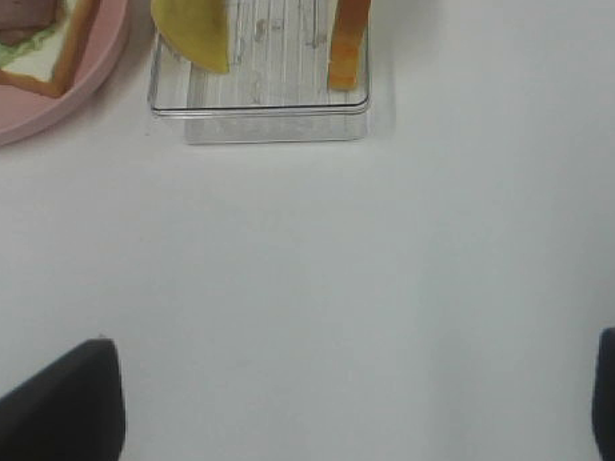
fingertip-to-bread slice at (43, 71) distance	39.7 cm
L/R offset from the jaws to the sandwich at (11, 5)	22.1 cm left
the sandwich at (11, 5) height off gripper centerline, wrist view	3.8 cm up
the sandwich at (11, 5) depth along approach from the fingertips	37.3 cm
